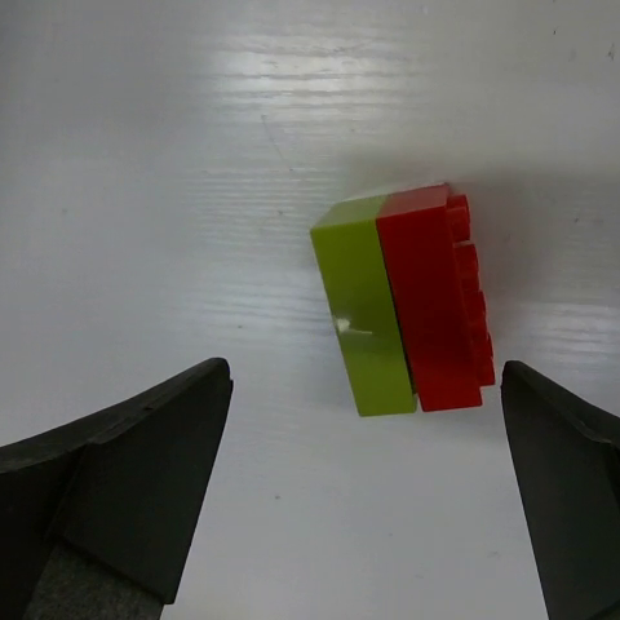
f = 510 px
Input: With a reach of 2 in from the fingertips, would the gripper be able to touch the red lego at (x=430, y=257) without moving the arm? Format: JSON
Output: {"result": true}
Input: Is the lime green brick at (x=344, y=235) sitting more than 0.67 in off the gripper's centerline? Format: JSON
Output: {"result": true}
